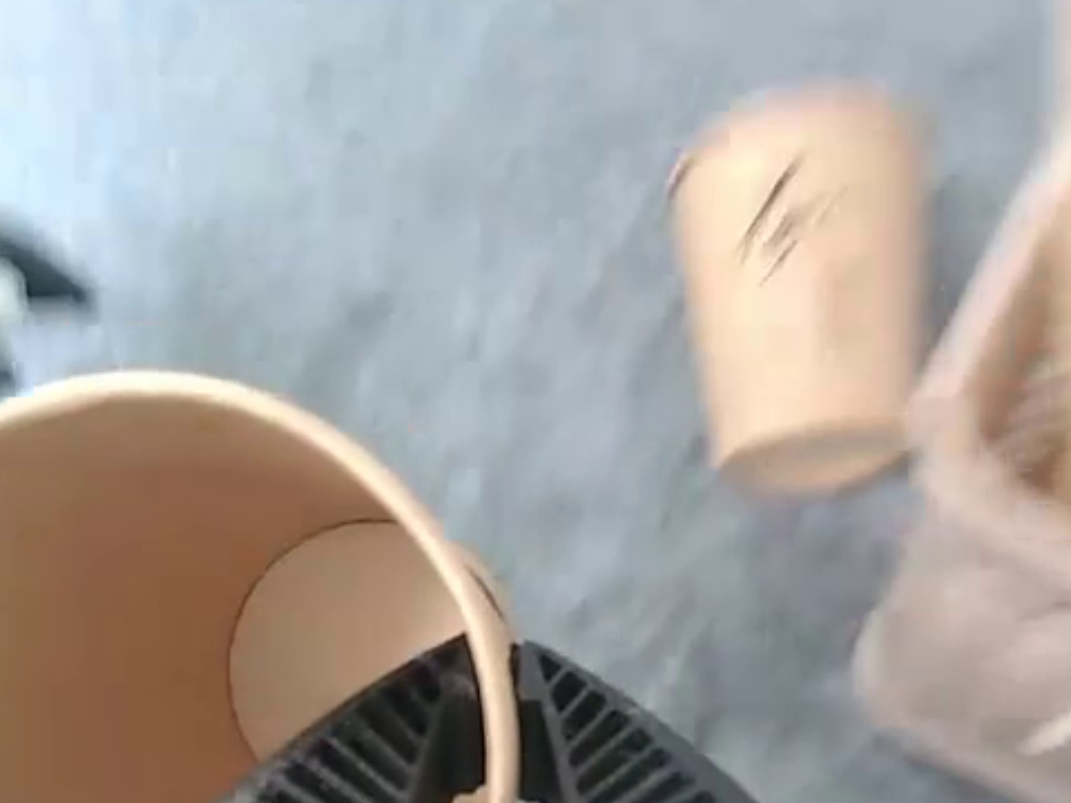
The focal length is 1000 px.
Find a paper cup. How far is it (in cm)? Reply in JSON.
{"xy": [797, 197], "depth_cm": 26.6}
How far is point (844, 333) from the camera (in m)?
0.262
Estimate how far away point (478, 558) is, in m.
0.317
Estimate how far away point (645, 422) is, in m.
0.327
